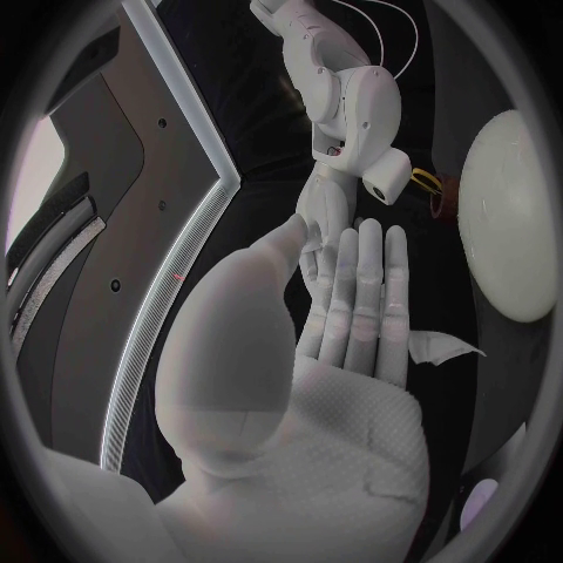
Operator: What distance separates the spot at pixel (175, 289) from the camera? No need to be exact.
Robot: 114 cm
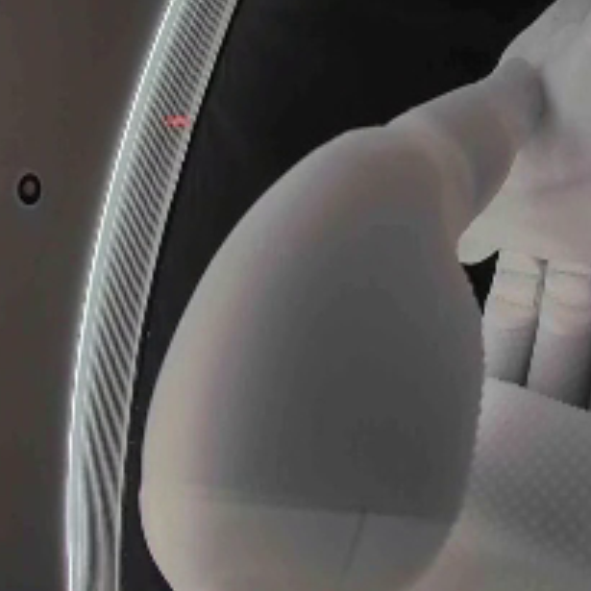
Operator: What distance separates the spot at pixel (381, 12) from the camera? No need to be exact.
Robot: 78 cm
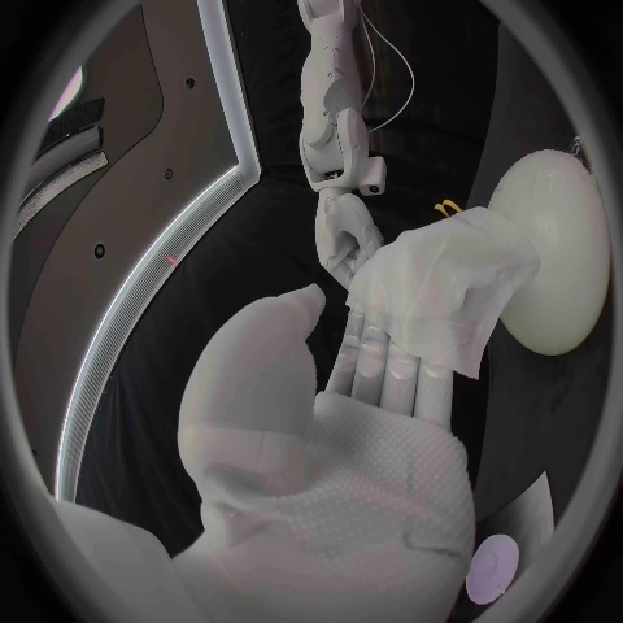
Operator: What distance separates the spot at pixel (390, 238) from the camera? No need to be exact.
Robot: 85 cm
